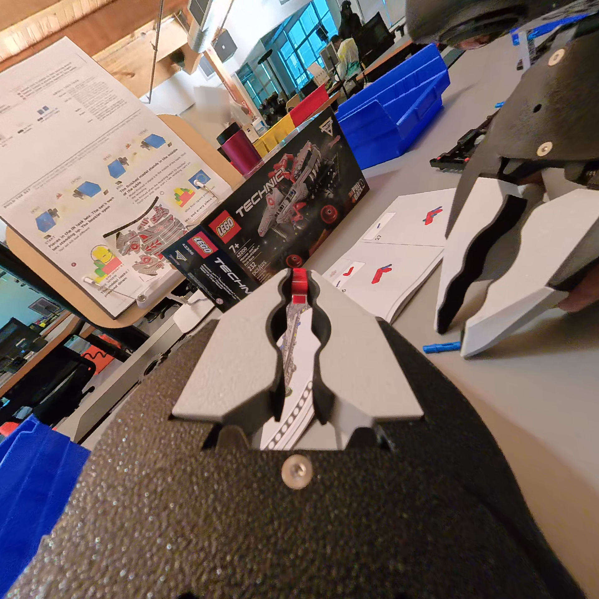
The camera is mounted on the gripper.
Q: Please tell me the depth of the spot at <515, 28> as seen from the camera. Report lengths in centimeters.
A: 8.9 cm
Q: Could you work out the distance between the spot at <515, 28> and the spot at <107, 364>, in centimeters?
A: 337.7 cm
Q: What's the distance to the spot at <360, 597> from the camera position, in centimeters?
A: 3.7 cm
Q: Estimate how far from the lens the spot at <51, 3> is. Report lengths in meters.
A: 2.817 m
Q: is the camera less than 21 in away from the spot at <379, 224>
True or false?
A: True
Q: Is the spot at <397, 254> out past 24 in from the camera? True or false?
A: False
